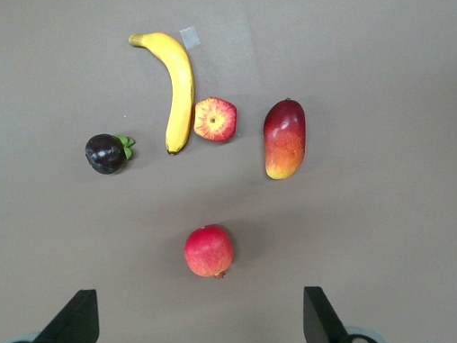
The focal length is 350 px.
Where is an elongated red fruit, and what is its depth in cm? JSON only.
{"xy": [285, 123], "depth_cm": 50.9}
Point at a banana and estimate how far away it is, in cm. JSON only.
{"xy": [165, 47], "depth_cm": 51.7}
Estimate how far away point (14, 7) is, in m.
0.537
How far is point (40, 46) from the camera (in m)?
0.547
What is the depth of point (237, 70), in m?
0.551
